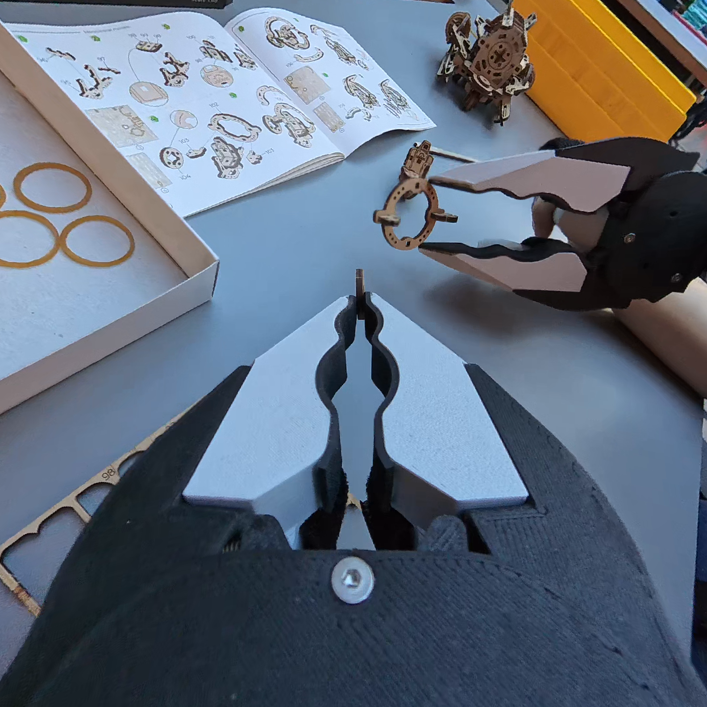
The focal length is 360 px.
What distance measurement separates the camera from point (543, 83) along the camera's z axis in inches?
18.79

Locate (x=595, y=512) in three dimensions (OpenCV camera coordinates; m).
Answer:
(0.042, 0.027, 0.063)

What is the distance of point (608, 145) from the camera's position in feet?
0.567

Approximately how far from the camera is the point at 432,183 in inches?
7.65

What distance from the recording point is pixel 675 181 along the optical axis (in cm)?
17.6

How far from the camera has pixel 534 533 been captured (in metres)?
0.061

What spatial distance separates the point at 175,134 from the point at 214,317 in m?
0.120

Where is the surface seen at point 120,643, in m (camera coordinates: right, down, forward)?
(-0.029, 0.036, 0.048)

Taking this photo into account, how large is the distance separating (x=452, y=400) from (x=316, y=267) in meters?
0.150

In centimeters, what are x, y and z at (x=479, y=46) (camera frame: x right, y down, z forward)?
(13.6, -33.6, 36.5)

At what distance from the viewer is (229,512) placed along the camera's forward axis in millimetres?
66

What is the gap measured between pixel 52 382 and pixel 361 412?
0.418ft

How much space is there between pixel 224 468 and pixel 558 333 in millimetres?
296

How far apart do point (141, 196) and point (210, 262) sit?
0.046m

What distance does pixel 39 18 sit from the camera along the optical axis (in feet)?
0.654

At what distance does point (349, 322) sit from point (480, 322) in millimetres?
164

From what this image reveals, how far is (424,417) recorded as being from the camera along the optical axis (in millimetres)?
81

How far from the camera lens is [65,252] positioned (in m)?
0.157
